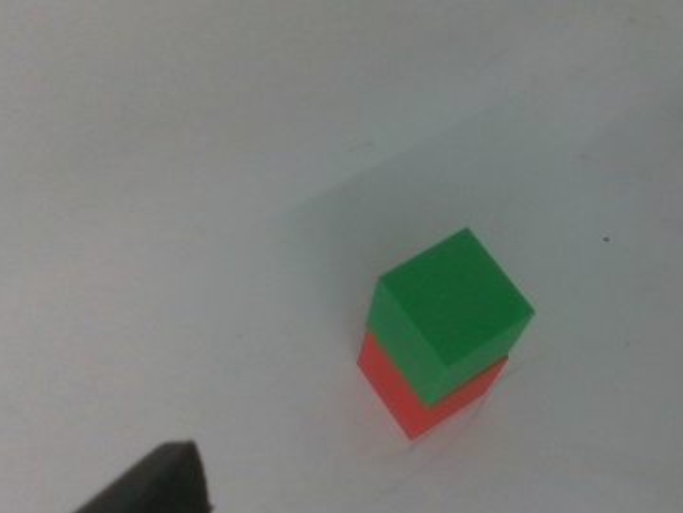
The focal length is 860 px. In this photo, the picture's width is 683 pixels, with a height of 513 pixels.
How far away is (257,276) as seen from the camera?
0.494 metres

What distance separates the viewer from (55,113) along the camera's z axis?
54.6 centimetres

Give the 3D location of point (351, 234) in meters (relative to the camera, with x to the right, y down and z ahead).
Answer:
(0.006, -0.013, 0.514)

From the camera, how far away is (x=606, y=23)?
0.624 meters

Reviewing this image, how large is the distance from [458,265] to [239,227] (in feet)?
0.620

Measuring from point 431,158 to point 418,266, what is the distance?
0.203m

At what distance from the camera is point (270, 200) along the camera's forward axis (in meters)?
0.524

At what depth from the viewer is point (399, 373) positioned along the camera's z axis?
39.8 centimetres

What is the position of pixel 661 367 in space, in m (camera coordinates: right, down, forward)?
(0.182, 0.063, 0.474)

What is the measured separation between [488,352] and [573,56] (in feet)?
1.059

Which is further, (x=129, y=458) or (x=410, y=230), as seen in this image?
(x=410, y=230)

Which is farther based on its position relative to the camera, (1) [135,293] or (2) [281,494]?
(1) [135,293]

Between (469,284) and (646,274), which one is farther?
(646,274)

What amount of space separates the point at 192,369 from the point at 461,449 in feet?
0.481

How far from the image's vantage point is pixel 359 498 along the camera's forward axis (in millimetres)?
428

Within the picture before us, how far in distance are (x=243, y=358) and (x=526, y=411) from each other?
0.154 meters

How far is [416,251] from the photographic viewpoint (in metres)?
0.509

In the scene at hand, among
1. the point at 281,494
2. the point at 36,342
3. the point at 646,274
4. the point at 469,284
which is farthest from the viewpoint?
the point at 646,274

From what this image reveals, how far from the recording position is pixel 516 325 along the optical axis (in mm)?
352

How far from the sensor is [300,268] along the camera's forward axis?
499 millimetres

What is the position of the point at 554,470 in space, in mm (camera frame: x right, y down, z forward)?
(112, 112, 440)

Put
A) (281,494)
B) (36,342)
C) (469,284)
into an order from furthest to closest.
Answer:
(36,342) > (281,494) > (469,284)

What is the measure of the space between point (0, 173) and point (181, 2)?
17.1cm
